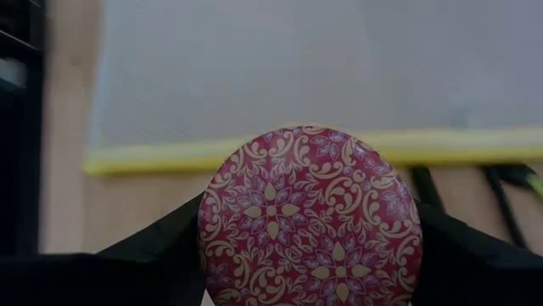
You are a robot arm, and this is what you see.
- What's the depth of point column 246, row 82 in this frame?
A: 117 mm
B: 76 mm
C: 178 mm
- C
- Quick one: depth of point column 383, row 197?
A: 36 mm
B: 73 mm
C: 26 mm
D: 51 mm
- B
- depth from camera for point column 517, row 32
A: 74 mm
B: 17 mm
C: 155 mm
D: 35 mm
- C
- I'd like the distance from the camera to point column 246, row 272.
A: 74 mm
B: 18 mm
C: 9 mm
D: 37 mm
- A
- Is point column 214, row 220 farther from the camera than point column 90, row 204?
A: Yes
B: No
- B
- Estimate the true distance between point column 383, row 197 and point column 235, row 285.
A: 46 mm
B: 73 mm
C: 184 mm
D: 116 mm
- A
